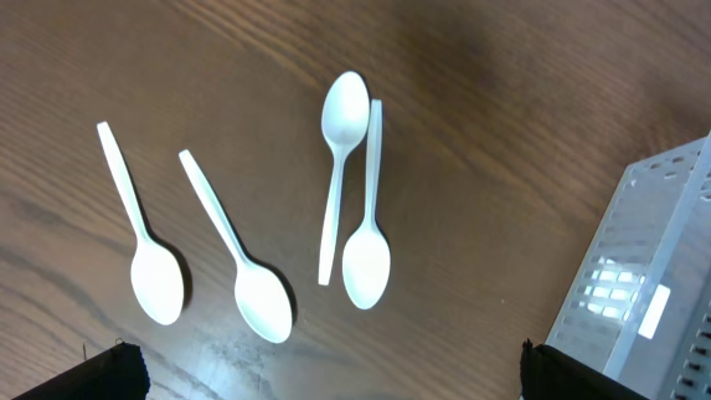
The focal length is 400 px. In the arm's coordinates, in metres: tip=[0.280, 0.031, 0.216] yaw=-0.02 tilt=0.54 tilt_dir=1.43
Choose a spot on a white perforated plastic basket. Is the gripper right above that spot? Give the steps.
White perforated plastic basket: pixel (639, 322)
Spot straight below the gripper: (308, 288)
Offset right in the image ≈ 0.201 m
Offset up in the image ≈ -0.015 m
Image right, in the arm's axes = (cos(yaw), sin(yaw)) = (cos(-0.02), sin(-0.02)) = (1.000, -0.020)
Image up, in the arm's axes = (-sin(yaw), cos(yaw)) = (0.020, 1.000)
Move = offset right × image right + offset up × image up = 0.201 × (1.000, -0.020) + (-0.015) × (0.020, 1.000) = (0.201, -0.019) m
Goal = tip + move = (0.280, 0.031) + (0.201, -0.019) = (0.481, 0.012) m
Length of the move = √(0.201² + (-0.019)²) = 0.202 m
Lined up (within 0.02 m)? 0.202 ≥ 0.02, so no
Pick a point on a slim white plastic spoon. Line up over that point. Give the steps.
Slim white plastic spoon: pixel (344, 117)
Spot straight below the gripper: (308, 288)
Offset right in the image ≈ 0.026 m
Offset up in the image ≈ 0.135 m
Image right, in the arm's axes = (cos(yaw), sin(yaw)) = (cos(-0.02), sin(-0.02)) = (1.000, -0.020)
Image up, in the arm's axes = (-sin(yaw), cos(yaw)) = (0.020, 1.000)
Move = offset right × image right + offset up × image up = 0.026 × (1.000, -0.020) + 0.135 × (0.020, 1.000) = (0.029, 0.134) m
Goal = tip + move = (0.280, 0.031) + (0.029, 0.134) = (0.309, 0.165) m
Length of the move = √(0.029² + 0.134²) = 0.137 m
Lined up to begin with (within 0.02 m)? 0.137 ≥ 0.02, so no
